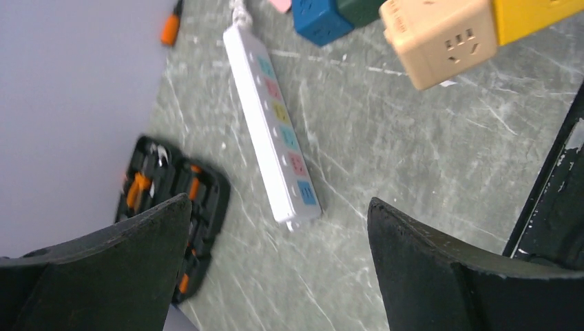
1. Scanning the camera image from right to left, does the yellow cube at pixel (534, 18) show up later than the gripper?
no
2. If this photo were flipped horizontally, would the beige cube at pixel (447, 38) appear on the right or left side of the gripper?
left
